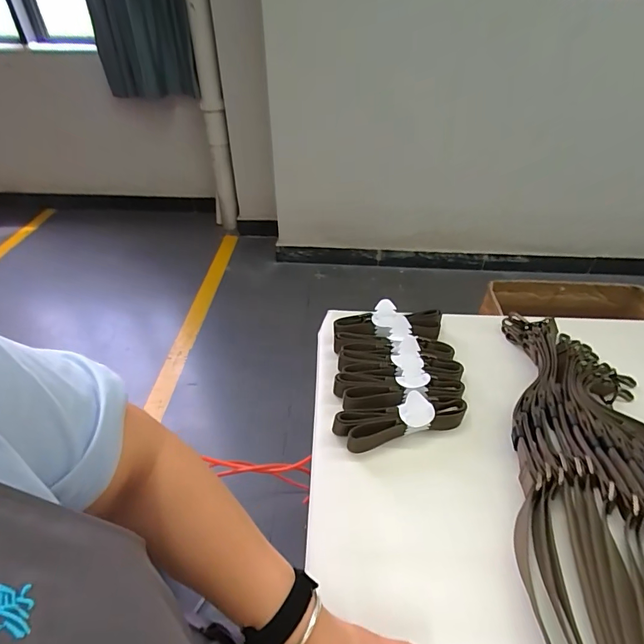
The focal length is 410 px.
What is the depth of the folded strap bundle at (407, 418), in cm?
57.3
